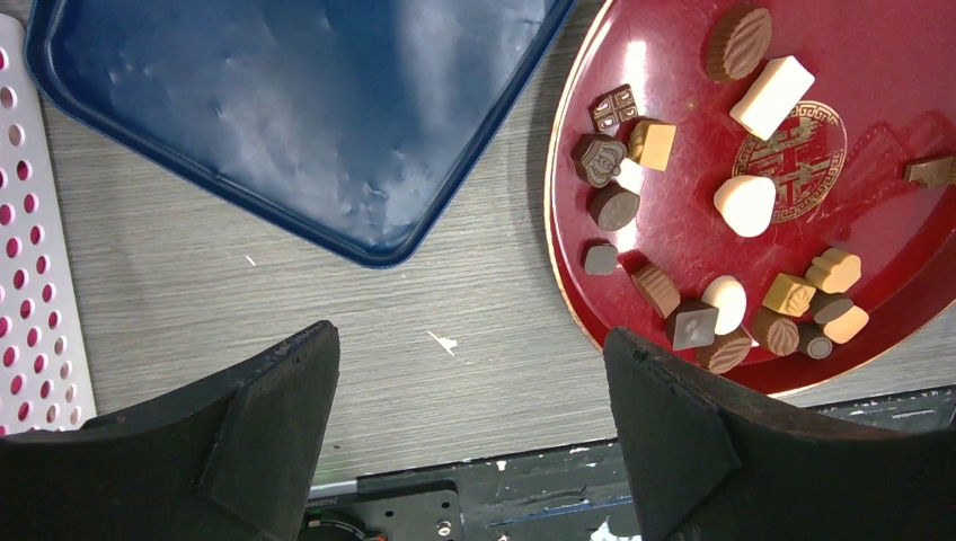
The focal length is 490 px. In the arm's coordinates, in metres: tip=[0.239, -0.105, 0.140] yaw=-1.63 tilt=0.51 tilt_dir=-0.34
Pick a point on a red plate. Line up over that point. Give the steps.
Red plate: pixel (870, 123)
Spot straight below the gripper: (439, 222)
Gap right in the image ≈ 0.249 m
Gap up in the image ≈ 0.047 m
Image right, in the arm's axes = (cos(yaw), sin(yaw)) = (cos(-1.63), sin(-1.63)) = (-0.059, -0.998)
Image up, in the arm's axes = (-sin(yaw), cos(yaw)) = (0.998, -0.059)
Move = gap right × image right + gap up × image up = 0.249 × (-0.059, -0.998) + 0.047 × (0.998, -0.059) = (0.032, -0.251) m
Target = tip + move = (0.239, -0.105) + (0.032, -0.251) = (0.271, -0.356) m
Distance to move = √(0.032² + (-0.251)²) = 0.253 m
Lined up already (within 0.02 m)? 0.253 ≥ 0.02, so no
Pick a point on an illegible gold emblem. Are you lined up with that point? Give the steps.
Illegible gold emblem: pixel (802, 157)
Spot straight below the gripper: (439, 222)
Gap right in the image ≈ 0.210 m
Gap up in the image ≈ 0.029 m
Image right, in the arm's axes = (cos(yaw), sin(yaw)) = (cos(-1.63), sin(-1.63)) = (-0.059, -0.998)
Image up, in the arm's axes = (-sin(yaw), cos(yaw)) = (0.998, -0.059)
Move = gap right × image right + gap up × image up = 0.210 × (-0.059, -0.998) + 0.029 × (0.998, -0.059) = (0.017, -0.211) m
Target = tip + move = (0.239, -0.105) + (0.017, -0.211) = (0.256, -0.316) m
Distance to move = √(0.017² + (-0.211)²) = 0.212 m
Lined up (within 0.02 m)? 0.212 ≥ 0.02, so no
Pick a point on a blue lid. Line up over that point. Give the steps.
Blue lid: pixel (320, 106)
Spot straight below the gripper: (439, 222)
Gap right in the image ≈ -0.055 m
Gap up in the image ≈ 0.059 m
Image right, in the arm's axes = (cos(yaw), sin(yaw)) = (cos(-1.63), sin(-1.63)) = (-0.059, -0.998)
Image up, in the arm's axes = (-sin(yaw), cos(yaw)) = (0.998, -0.059)
Move = gap right × image right + gap up × image up = -0.055 × (-0.059, -0.998) + 0.059 × (0.998, -0.059) = (0.062, 0.051) m
Target = tip + move = (0.239, -0.105) + (0.062, 0.051) = (0.301, -0.054) m
Distance to move = √(0.062² + 0.051²) = 0.080 m
Lined up already (within 0.02 m)? 0.080 ≥ 0.02, so no
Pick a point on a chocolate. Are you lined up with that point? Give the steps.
Chocolate: pixel (599, 154)
Spot straight below the gripper: (439, 222)
Gap right in the image ≈ 0.082 m
Gap up in the image ≈ 0.035 m
Image right, in the arm's axes = (cos(yaw), sin(yaw)) = (cos(-1.63), sin(-1.63)) = (-0.059, -0.998)
Image up, in the arm's axes = (-sin(yaw), cos(yaw)) = (0.998, -0.059)
Move = gap right × image right + gap up × image up = 0.082 × (-0.059, -0.998) + 0.035 × (0.998, -0.059) = (0.030, -0.084) m
Target = tip + move = (0.239, -0.105) + (0.030, -0.084) = (0.269, -0.189) m
Distance to move = √(0.030² + (-0.084)²) = 0.089 m
Lined up (within 0.02 m)? 0.089 ≥ 0.02, so no
